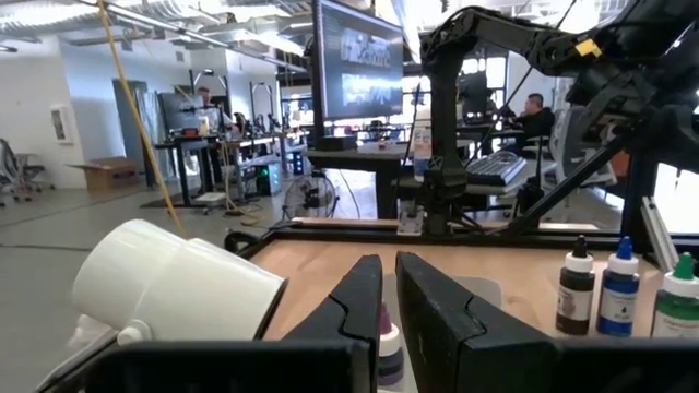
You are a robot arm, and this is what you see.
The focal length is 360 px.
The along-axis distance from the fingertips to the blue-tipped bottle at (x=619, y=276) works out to 24.7 cm.
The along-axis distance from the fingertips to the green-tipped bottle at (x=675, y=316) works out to 19.1 cm.
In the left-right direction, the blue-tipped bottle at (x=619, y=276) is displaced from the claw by 29.1 cm right.
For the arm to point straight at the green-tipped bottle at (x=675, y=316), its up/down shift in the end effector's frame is 17.0 cm down.
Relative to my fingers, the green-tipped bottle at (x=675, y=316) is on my right.
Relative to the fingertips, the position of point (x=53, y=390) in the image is lower.
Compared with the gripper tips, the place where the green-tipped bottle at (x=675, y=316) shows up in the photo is lower.
